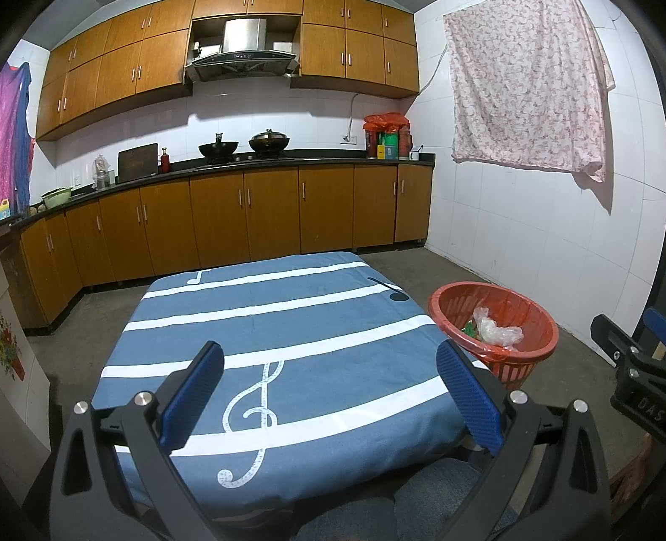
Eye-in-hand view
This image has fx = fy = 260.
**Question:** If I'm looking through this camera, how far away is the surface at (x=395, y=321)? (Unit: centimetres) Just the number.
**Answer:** 41.5

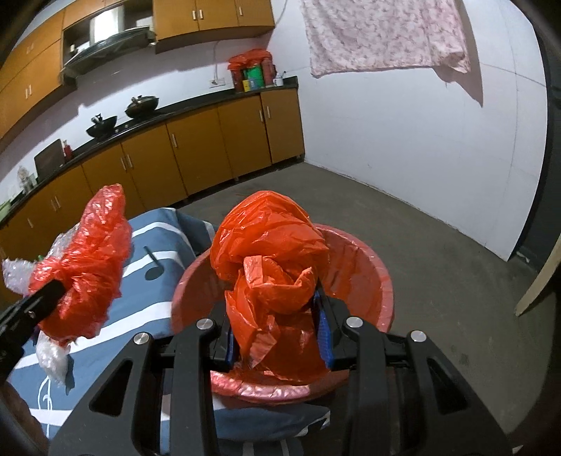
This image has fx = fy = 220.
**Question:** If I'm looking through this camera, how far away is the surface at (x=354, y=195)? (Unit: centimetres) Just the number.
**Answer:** 142.2

